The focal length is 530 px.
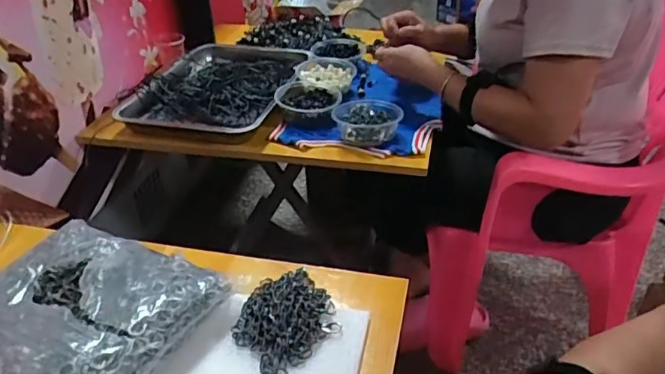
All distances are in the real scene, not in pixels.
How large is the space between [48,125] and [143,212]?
17.13 inches

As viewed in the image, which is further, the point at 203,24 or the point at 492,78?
the point at 203,24

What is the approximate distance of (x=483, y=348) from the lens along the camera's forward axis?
1.112 m

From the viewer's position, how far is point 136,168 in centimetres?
122.1

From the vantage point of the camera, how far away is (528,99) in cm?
76.5

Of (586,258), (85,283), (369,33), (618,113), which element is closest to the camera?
(85,283)

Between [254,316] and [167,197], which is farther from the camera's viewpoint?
[167,197]

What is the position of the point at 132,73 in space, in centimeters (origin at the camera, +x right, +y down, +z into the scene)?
(-38.1, -21.6, 101.0)

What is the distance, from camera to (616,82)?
2.610 ft

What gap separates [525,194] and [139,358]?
0.608 m

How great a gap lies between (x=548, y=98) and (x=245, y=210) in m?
0.921

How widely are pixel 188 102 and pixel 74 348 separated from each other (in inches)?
22.31

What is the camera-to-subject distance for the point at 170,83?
0.995m

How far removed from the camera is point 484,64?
0.858m

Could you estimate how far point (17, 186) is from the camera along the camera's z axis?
0.807 m

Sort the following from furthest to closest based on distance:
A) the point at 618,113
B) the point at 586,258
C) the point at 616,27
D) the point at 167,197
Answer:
the point at 167,197, the point at 586,258, the point at 618,113, the point at 616,27

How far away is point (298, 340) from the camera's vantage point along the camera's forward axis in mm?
532

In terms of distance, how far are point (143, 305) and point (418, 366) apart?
71.6 cm

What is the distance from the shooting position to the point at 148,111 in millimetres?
934

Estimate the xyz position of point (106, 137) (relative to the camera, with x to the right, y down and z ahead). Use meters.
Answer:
(-0.383, -0.084, 0.901)

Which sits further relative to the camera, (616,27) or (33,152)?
(33,152)

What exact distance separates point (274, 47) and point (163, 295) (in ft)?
2.272

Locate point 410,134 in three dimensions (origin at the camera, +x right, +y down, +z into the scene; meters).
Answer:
(0.131, -0.088, 0.893)
